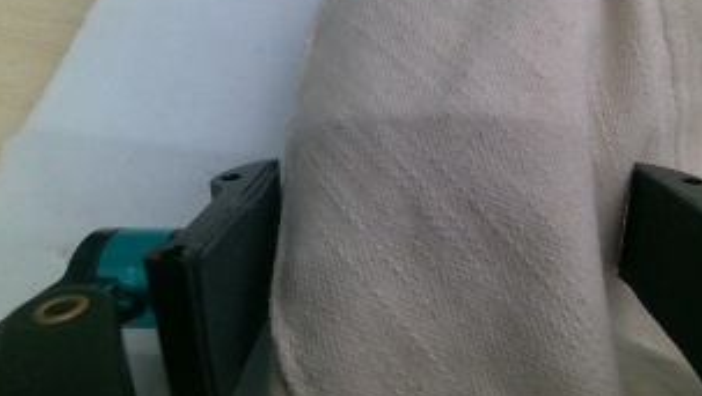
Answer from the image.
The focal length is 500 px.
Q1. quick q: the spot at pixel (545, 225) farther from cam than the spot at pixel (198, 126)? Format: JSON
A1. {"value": false}

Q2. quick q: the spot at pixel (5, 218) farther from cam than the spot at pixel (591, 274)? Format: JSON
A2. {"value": true}

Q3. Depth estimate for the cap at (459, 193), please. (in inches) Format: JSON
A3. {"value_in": 2.9}

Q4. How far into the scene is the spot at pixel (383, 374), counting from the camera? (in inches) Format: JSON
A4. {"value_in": 2.8}

